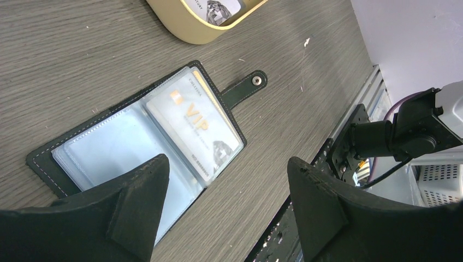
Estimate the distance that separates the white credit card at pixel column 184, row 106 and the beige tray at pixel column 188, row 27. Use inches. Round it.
3 in
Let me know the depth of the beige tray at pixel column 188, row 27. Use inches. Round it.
8 in
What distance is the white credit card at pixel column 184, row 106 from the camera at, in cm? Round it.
20 cm
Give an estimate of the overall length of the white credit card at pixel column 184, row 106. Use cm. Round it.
9 cm
